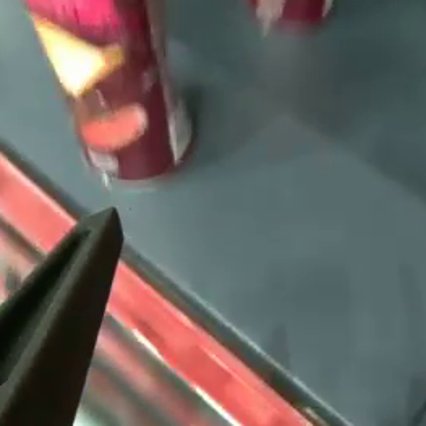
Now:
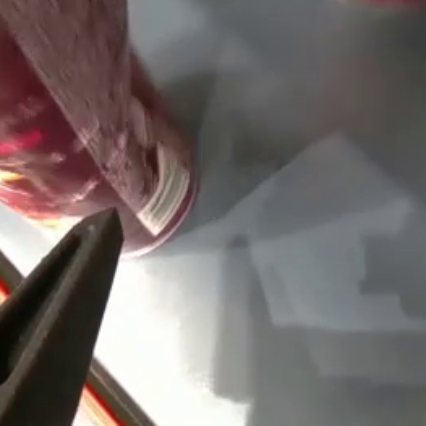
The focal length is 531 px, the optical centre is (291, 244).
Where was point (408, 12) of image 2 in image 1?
[331, 43]
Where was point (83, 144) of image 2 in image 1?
[139, 62]
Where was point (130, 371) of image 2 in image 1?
[156, 256]
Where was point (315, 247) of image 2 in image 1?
[280, 175]
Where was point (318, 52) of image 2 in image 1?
[273, 67]
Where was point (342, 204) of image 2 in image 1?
[296, 150]
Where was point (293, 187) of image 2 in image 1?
[263, 142]
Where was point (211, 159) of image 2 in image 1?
[206, 130]
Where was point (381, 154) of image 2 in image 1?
[320, 121]
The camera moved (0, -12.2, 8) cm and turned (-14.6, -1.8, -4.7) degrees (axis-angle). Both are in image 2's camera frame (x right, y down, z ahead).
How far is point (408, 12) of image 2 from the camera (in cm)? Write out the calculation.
Match in image 1: (331, 43)
Lens distortion: small
Corrected for the turn = (331, 43) rotated by (14.6, 1.8, 4.7) degrees = (380, -128)
Parallax in y = -128 − 12 = -140 px
Pixels from centre = -128 − 244 = -372 px
Depth = (focal length × move down − pixels from centre × move ahead) ÷ parallax = (531 × (-12.2) − (-372) × 8) ÷ (-140) = (-6478.2 − (-2976)) ÷ (-140) = -3502.2 ÷ (-140) = 25.0 cm
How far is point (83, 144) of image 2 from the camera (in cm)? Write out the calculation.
Match in image 1: (139, 62)
Lens distortion: small
Corrected for the turn = (139, 62) rotated by (14.6, 1.8, 4.7) degrees = (161, -119)
Parallax in y = -119 − 144 = -263 px
Pixels from centre = -119 − 244 = -363 px
Depth = (focal length × move down − pixels from centre × move ahead) ÷ parallax = (531 × (-12.2) − (-363) × 8) ÷ (-263) = (-6478.2 − (-2904)) ÷ (-263) = -3574.2 ÷ (-263) = 13.6 cm
